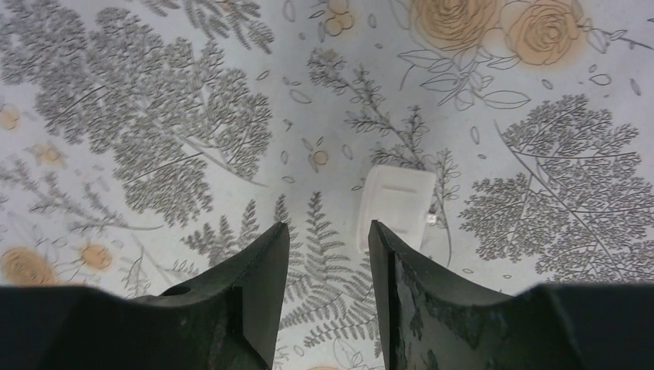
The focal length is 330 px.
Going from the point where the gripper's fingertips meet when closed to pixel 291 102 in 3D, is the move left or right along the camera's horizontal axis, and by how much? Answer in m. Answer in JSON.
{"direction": "left", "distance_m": 0.019}

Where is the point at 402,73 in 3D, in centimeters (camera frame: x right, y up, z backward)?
(3.4, 5.4, -15.6)

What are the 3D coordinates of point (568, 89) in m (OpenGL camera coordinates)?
(0.108, 0.045, -0.149)

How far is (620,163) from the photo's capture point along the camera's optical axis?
0.514 feet

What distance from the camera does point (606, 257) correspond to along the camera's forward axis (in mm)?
172

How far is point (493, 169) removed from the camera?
0.165m

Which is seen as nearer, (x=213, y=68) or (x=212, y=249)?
(x=213, y=68)

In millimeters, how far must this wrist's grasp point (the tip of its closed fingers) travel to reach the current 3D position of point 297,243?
47

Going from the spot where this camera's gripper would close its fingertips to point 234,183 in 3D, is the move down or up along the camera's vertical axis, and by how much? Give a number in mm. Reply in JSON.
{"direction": "up", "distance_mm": 21}

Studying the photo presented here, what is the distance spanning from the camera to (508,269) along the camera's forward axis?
180 millimetres

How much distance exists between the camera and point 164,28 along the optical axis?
162 mm

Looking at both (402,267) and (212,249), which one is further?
(212,249)

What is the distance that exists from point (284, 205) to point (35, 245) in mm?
171

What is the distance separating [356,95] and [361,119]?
12mm

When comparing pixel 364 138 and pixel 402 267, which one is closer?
pixel 402 267

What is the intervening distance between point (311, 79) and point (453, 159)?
80 mm

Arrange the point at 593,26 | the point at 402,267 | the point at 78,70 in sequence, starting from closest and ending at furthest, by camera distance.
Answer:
the point at 402,267, the point at 593,26, the point at 78,70

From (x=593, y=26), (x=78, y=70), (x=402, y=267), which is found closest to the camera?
(x=402, y=267)

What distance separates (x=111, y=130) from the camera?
0.597 feet

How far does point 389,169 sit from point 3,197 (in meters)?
0.236

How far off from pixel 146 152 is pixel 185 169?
23mm

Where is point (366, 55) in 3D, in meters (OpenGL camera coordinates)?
(0.017, 0.062, -0.155)

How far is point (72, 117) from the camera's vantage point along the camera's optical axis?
182mm

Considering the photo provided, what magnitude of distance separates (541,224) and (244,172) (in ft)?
0.519

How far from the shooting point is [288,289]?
20.1 centimetres

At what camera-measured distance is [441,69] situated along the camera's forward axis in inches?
6.03

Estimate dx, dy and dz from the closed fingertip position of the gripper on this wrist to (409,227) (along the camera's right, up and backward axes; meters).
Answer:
(0.043, -0.002, -0.029)
